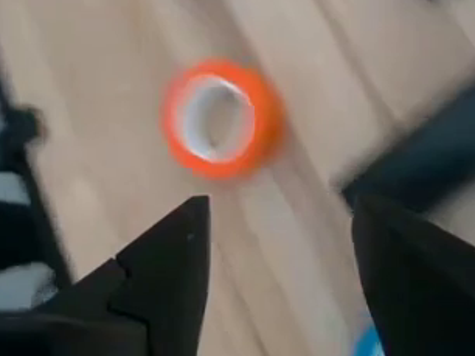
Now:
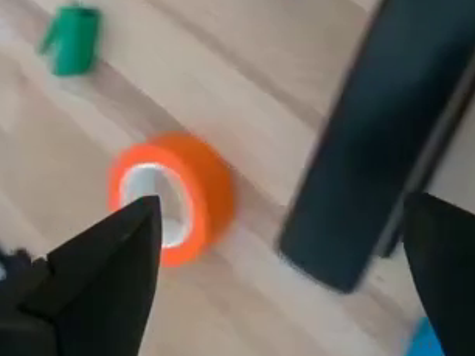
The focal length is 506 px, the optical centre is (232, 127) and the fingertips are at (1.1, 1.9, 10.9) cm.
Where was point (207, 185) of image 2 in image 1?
[267, 124]
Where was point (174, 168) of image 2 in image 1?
[247, 97]
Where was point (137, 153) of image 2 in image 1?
[219, 69]
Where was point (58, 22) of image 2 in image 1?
out of view
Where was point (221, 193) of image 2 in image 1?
[272, 137]
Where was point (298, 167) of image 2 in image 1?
[350, 152]
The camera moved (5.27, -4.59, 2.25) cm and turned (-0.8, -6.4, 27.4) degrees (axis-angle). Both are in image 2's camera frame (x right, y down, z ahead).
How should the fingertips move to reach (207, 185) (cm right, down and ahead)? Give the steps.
Same point in image 1: (267, 124)
Lens distortion: small
With the camera's turn undone = (267, 124) rotated by (0.8, 6.4, -27.4) degrees = (315, 88)
Disparity in x = 315 - 207 = 108 px
Pixels from centre = 315 - 232 = 83 px
Depth = (focal length * move right - pixels from centre * move ahead) / disparity = (506 * 5.27 - 83 * 2.25) / 108 = (2666.62 - 186.75) / 108 = 2479.87 / 108 = 23.0 cm
Right of the camera = (x - centre x) * depth / focal length = (207 - 232) * 23.0 / 506 = -1.1 cm
Down from the camera = (y - centre y) * depth / focal length = (185 - 127) * 23.0 / 506 = 2.6 cm
From the fingertips = (right, down, depth) - fingertips = (-1.1, 2.6, 23.0) - (1.1, 1.9, 10.9) = (-2.2, 0.7, 12.1) cm
Between the fingers? no
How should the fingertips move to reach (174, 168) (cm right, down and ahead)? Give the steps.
Same point in image 1: (247, 97)
Lens distortion: small
With the camera's turn undone = (247, 97) rotated by (0.8, 6.4, -27.4) degrees = (285, 73)
Disparity in x = 285 - 174 = 111 px
Pixels from centre = 285 - 232 = 53 px
Depth = (focal length * move right - pixels from centre * move ahead) / disparity = (506 * 5.27 - 53 * 2.25) / 111 = (2666.62 - 119.25) / 111 = 2547.37 / 111 = 22.9 cm
Right of the camera = (x - centre x) * depth / focal length = (174 - 232) * 22.9 / 506 = -2.6 cm
Down from the camera = (y - centre y) * depth / focal length = (168 - 127) * 22.9 / 506 = 1.9 cm
From the fingertips = (right, down, depth) - fingertips = (-2.6, 1.9, 22.9) - (1.1, 1.9, 10.9) = (-3.7, 0.0, 12.0) cm
Between the fingers? no
